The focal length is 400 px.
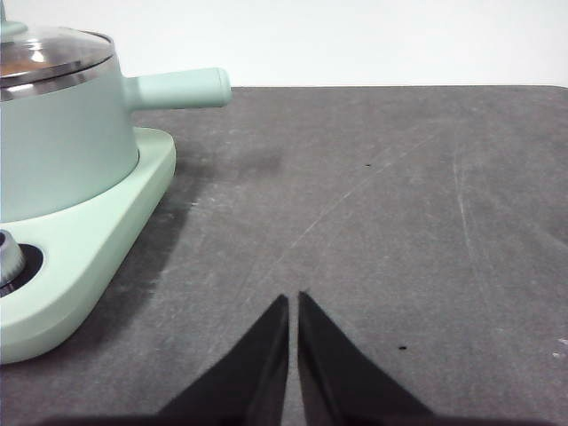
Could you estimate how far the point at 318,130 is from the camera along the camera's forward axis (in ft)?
1.762

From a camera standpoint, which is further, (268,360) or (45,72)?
(45,72)

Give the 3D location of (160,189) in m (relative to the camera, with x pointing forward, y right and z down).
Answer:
(0.340, -0.111, -0.019)

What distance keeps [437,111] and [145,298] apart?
48.5 centimetres

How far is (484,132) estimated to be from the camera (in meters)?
0.522

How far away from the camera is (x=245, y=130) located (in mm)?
540

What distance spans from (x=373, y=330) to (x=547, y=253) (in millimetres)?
169

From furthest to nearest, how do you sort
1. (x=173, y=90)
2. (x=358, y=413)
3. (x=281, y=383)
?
(x=173, y=90) → (x=281, y=383) → (x=358, y=413)

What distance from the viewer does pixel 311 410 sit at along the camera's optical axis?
10.0 centimetres

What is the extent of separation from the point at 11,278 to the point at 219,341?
122 millimetres

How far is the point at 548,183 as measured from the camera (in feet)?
1.354

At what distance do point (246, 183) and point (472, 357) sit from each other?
263mm

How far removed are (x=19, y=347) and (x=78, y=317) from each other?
0.104 ft

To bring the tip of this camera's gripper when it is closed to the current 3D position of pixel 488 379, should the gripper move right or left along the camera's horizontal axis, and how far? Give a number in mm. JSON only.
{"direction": "right", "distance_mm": 112}

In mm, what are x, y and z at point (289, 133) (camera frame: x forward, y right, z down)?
(526, -2, -103)

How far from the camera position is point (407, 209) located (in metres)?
0.373

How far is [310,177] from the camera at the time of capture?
16.85 inches

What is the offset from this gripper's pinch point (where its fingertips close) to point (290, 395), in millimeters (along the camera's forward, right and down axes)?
(99, -1, 72)

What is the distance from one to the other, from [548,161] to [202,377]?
0.493 m

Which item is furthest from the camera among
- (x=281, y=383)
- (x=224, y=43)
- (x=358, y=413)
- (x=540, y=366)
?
(x=224, y=43)

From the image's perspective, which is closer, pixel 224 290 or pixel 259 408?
pixel 259 408

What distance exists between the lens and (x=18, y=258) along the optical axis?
8.85 inches

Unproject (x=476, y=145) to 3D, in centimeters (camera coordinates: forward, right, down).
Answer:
(49.1, 22.6, -8.1)

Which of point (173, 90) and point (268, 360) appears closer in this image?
point (268, 360)

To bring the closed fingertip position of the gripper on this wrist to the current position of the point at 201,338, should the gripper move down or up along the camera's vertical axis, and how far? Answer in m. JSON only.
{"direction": "down", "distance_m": 0.051}

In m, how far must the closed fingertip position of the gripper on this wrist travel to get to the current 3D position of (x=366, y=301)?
0.168

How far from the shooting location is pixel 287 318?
0.111m
